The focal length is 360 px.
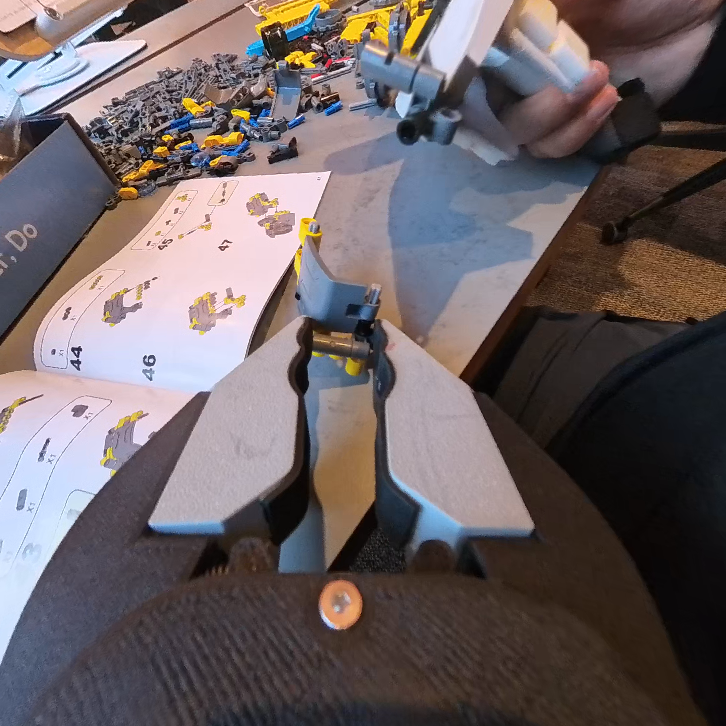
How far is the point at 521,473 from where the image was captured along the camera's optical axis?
75mm

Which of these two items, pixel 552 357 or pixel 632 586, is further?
pixel 552 357

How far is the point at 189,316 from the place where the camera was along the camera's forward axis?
0.176m

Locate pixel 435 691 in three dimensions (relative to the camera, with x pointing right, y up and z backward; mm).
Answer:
(8, -39, -44)

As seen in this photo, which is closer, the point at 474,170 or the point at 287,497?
the point at 287,497

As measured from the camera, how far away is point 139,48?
0.487m

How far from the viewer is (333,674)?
4.4 centimetres

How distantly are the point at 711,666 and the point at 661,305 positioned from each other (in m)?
1.084

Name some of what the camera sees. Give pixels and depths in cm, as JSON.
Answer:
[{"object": "black tripod leg", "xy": [674, 197], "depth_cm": 96.6}]

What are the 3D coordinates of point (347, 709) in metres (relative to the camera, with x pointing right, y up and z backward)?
(-0.002, -0.040, -0.042)

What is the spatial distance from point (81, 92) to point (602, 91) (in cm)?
59.0

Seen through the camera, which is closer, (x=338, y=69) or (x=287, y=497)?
(x=287, y=497)

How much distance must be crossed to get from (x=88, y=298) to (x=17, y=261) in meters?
0.069

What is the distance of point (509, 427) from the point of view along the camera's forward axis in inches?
3.39

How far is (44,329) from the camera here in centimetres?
18.4

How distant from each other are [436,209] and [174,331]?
16.2 cm

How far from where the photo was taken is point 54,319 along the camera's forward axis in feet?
0.610

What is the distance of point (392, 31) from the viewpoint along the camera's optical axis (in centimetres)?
30.2
